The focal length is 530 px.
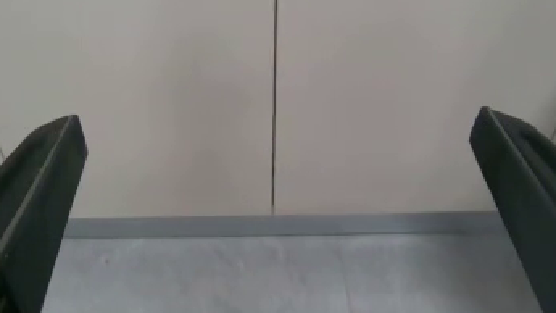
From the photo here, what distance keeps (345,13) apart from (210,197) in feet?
1.211

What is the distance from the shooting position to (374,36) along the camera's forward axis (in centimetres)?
67.3

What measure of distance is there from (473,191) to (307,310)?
0.340 m

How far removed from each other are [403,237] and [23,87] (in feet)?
2.321

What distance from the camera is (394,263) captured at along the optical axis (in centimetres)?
96.1

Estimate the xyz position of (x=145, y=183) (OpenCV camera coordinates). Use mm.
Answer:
(-209, 41, 813)

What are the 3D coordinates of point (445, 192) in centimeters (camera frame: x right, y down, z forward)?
(27.6, 6.0, 88.7)

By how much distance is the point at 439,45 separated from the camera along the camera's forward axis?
0.690 m

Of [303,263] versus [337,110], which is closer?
[337,110]

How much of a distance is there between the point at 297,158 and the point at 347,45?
0.204 m

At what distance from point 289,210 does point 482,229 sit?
395 mm

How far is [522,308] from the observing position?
90.8 centimetres

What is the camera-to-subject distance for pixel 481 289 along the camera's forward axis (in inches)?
36.59

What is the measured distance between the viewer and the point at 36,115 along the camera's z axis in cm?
70.5

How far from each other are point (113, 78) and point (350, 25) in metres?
0.315

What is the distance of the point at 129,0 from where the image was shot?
61.1cm

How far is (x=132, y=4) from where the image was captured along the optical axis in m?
0.614

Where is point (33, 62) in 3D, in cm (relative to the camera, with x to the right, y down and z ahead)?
(-31.6, -12.2, 65.1)

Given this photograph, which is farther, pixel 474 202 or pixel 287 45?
pixel 474 202

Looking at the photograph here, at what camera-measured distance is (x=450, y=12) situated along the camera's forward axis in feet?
2.160

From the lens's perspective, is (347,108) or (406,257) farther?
(406,257)
